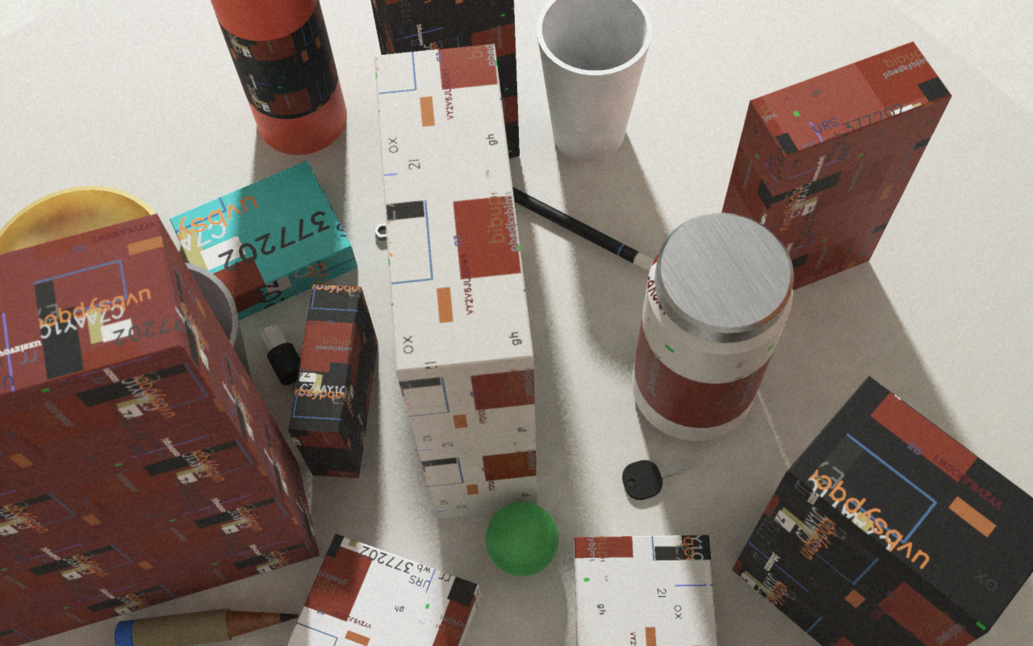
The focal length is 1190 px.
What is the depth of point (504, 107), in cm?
72.5
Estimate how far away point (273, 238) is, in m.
0.722
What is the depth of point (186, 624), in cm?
63.1
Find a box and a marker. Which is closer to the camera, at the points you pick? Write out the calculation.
Box: at (890, 533), depth ≈ 49.2 cm
Marker: at (194, 627), depth ≈ 63.1 cm
Compare the depths: 49.2 < 63.1
Closer to the camera: box
